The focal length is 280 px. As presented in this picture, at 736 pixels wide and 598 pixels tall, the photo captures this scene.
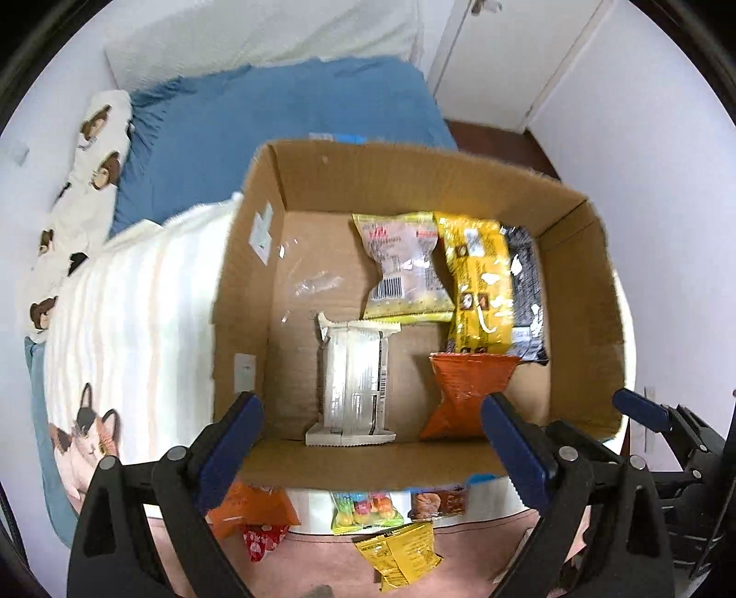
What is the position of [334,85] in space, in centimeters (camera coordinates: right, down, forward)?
(-14.3, -86.4, 81.8)

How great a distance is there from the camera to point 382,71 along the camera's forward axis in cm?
88.3

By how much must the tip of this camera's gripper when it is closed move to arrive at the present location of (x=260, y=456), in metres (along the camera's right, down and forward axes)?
(-0.085, 0.076, 0.055)

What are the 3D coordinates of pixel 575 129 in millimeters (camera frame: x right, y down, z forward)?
(1284, -1150, 1144)

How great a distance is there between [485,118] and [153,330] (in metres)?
2.130

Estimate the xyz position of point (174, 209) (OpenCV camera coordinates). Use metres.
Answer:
(-0.554, -0.289, 0.613)

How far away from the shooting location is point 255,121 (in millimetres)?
723

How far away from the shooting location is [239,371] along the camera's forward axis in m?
0.187

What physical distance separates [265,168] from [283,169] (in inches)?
0.96

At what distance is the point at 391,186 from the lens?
0.244 m

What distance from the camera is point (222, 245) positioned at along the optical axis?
25.8 centimetres

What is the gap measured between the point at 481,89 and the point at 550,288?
1.732 meters

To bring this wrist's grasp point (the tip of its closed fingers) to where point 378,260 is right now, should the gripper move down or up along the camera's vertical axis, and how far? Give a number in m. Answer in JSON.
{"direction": "up", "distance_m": 0.080}

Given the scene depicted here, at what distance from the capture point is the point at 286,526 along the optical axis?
216 mm

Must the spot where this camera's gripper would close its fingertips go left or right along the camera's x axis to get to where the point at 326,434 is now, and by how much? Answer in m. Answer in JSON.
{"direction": "left", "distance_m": 0.038}

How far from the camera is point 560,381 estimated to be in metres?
0.257

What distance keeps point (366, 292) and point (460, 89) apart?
1.759 m

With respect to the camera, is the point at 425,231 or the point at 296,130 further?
the point at 296,130

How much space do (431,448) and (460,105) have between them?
1942mm

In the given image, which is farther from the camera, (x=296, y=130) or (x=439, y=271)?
(x=296, y=130)

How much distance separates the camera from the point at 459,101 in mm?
1368

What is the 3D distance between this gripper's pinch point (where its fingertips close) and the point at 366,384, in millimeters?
96

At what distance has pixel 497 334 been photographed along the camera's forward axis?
245 mm

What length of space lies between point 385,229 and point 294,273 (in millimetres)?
96

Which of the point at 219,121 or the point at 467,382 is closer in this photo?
the point at 467,382
